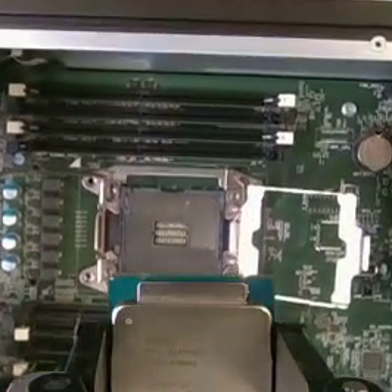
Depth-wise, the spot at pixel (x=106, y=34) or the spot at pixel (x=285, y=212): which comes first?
The spot at pixel (x=106, y=34).

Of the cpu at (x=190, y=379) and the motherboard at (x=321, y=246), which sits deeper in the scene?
The motherboard.

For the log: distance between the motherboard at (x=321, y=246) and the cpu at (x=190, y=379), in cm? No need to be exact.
About 20 cm.

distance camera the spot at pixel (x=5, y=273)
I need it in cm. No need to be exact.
About 33 cm.

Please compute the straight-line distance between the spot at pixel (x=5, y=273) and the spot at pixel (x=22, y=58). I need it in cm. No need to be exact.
About 12 cm.

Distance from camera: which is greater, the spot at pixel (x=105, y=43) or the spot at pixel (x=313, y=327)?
The spot at pixel (x=313, y=327).

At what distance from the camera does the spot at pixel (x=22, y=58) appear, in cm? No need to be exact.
About 30 cm.

